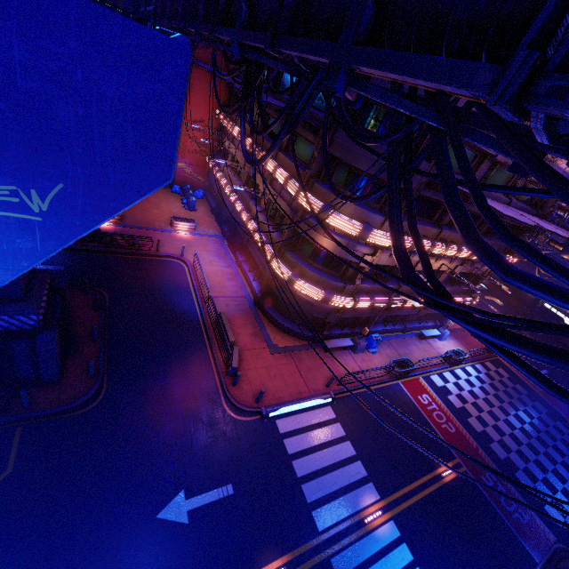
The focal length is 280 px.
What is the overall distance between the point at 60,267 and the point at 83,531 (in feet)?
48.1

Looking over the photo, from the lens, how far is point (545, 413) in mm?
24547

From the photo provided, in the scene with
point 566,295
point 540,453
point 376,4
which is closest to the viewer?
point 566,295

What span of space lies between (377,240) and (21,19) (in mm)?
14311

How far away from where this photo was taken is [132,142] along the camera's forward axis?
238 inches

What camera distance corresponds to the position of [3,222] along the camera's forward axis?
6.04 meters

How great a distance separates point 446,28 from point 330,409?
56.4 feet

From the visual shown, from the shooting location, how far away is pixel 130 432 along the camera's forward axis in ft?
39.9

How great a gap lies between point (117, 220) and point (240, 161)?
11567mm

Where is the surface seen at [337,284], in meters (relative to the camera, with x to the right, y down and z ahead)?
(3.30, 0.03, 17.77)

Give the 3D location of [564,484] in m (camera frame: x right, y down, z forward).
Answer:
(18.56, 13.27, 18.83)

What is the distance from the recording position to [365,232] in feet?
49.1

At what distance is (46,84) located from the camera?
5004 millimetres

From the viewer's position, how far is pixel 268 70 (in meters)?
8.23

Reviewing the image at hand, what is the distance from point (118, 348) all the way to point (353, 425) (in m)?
13.7

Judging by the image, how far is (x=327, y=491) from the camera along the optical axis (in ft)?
43.2

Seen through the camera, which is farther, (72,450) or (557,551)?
(557,551)

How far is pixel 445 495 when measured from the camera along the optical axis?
15.1 metres

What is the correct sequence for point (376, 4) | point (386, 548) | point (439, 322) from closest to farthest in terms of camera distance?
point (376, 4)
point (386, 548)
point (439, 322)

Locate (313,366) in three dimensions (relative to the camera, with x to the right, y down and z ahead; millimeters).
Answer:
(1909, 5433, 18797)

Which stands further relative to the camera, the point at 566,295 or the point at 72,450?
the point at 72,450

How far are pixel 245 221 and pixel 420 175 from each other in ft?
63.4

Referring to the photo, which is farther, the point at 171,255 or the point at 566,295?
the point at 171,255
